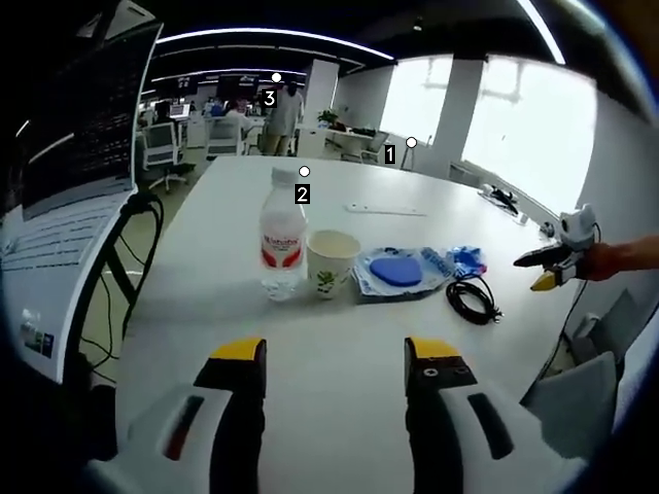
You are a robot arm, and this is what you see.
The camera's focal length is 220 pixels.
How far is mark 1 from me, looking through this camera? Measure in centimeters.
343
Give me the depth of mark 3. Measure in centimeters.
482
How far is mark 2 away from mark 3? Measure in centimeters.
635
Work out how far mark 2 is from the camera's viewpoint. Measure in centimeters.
83
